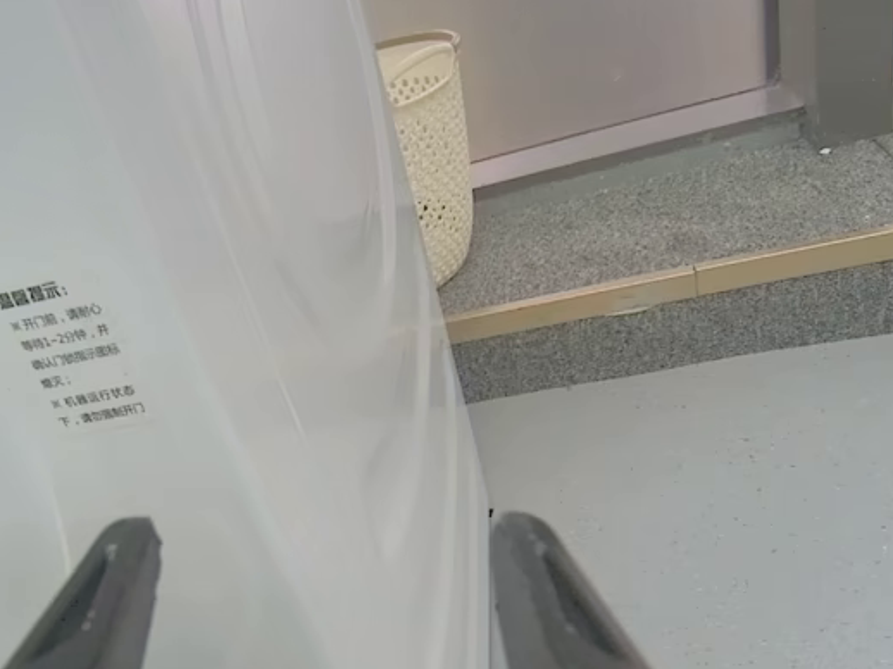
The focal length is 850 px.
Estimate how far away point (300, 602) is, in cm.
30.6
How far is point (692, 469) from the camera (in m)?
0.83
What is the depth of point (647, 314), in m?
0.94
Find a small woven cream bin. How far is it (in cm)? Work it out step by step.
Position in the image: (418, 61)
Edges: (416, 35), (442, 284)
Size in the image = √((442 − 416)² + (284 − 35)²) = 250 px
Physical size ≈ 27.4 cm
Depth = focal length × physical size / size in the image = 850 × 27.4 / 250 = 93.2 cm
